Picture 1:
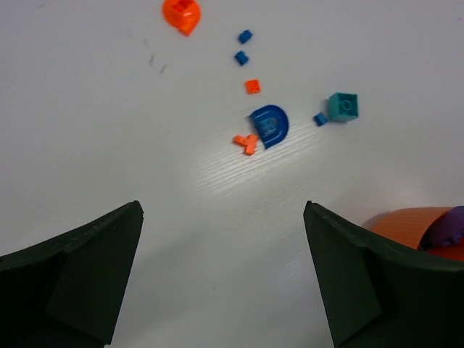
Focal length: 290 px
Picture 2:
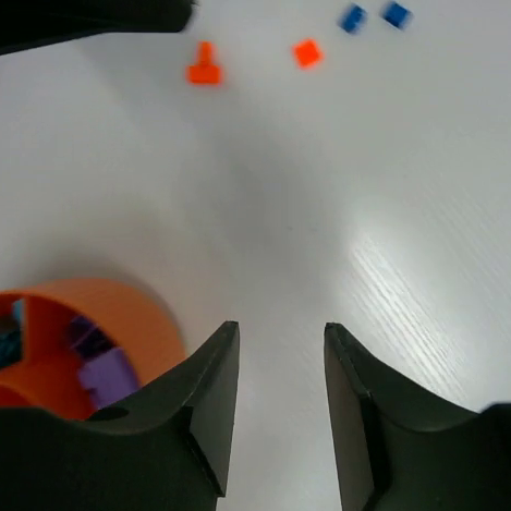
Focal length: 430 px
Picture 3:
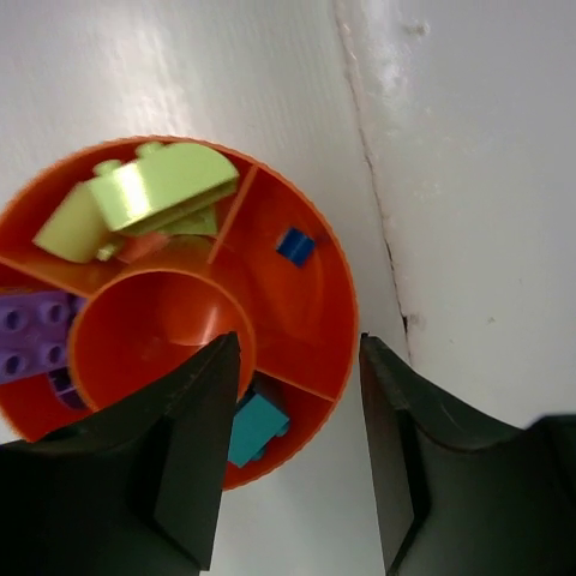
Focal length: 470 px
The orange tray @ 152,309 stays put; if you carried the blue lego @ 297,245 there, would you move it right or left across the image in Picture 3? left
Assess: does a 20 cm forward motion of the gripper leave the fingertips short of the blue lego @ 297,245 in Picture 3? no
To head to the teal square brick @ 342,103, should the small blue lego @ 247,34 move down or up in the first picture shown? down
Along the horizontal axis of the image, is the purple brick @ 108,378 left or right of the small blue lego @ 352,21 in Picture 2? left
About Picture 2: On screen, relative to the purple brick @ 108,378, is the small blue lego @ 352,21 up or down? up
